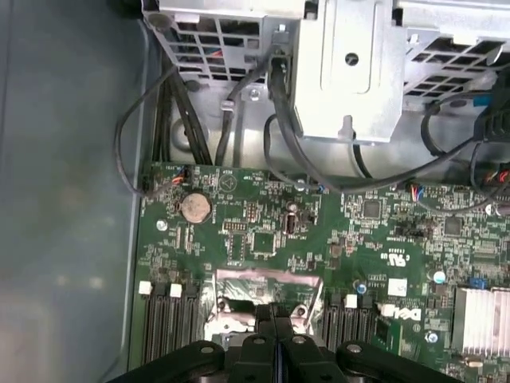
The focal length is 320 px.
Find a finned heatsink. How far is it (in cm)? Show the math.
Location: (482, 319)
Opposite edges: (480, 354), (482, 290)
Apparent size = √((482 − 480)² + (354 − 290)²) = 64 px
Actual size ≈ 4.3 cm
Depth = focal length × actual size ÷ apparent size = 320 × 4.3 ÷ 64 = 21.5 cm
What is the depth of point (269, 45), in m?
0.169
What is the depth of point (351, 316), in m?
0.216
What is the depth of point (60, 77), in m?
0.121
